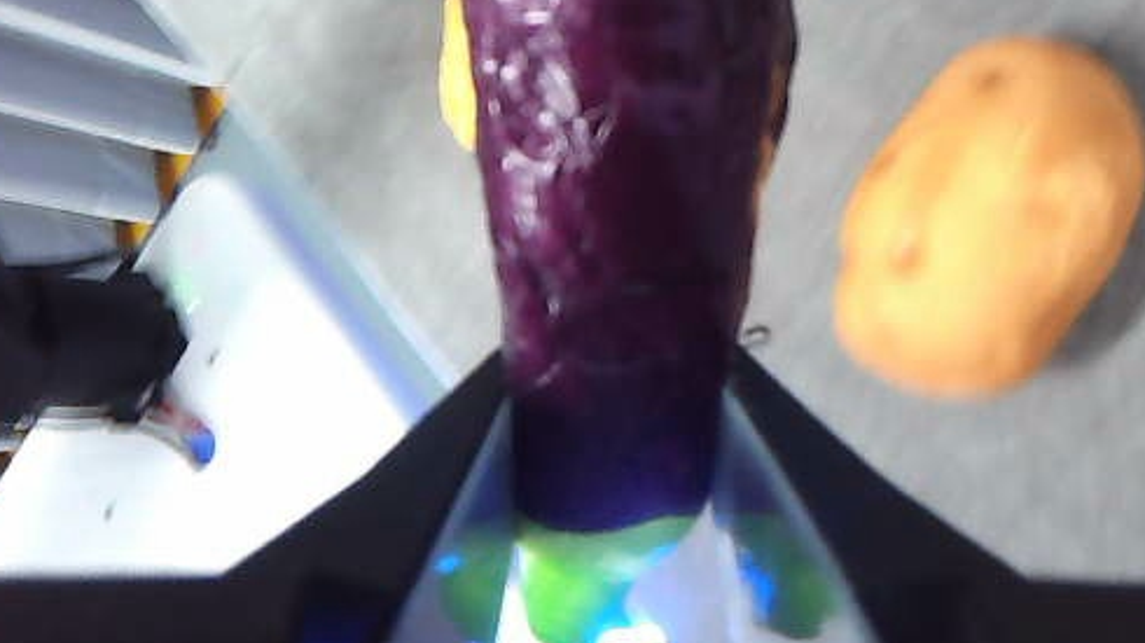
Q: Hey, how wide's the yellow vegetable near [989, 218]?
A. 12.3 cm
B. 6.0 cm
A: B. 6.0 cm
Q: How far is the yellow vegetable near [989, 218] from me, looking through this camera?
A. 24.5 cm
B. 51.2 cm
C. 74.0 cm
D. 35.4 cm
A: A. 24.5 cm
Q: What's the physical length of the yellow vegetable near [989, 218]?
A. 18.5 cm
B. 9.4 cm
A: B. 9.4 cm
